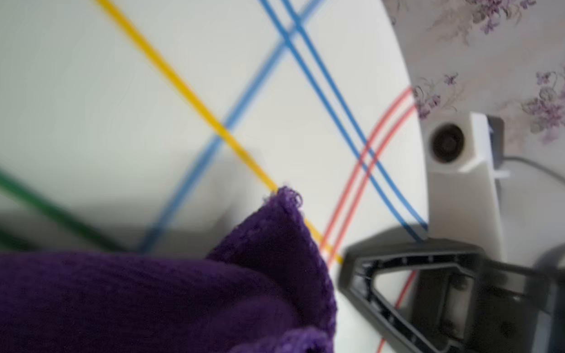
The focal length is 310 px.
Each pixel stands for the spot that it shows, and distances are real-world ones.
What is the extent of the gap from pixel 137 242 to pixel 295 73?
65 mm

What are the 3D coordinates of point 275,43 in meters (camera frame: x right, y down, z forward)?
(-0.002, -0.036, 0.093)

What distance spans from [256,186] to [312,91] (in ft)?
0.12

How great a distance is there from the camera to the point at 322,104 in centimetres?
10.8

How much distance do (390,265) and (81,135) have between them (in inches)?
4.75

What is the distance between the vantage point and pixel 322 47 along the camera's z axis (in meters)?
0.11

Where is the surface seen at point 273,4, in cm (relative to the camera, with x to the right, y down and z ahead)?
(-0.2, -4.6, 9.2)

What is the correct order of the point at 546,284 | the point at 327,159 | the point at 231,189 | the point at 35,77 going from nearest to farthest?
the point at 35,77 < the point at 231,189 < the point at 327,159 < the point at 546,284

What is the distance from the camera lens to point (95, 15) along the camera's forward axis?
6.4 centimetres

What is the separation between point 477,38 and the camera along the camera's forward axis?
57.7 centimetres

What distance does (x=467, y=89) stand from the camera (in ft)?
1.96

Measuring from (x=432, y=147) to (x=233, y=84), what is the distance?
0.468 ft

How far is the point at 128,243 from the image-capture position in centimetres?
7.2

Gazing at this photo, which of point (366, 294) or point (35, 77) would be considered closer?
point (35, 77)

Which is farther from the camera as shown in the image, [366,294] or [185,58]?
[366,294]

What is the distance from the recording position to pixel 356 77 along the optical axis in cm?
11.8

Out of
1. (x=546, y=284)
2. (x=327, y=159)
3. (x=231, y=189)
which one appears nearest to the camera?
(x=231, y=189)

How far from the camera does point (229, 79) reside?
0.276 feet

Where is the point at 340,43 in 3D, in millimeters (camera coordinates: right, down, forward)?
(20, -43, 110)

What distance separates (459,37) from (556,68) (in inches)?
6.38

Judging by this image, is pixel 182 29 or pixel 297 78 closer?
pixel 182 29

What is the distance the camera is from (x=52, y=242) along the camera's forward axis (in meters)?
0.06

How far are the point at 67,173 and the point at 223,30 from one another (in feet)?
0.16
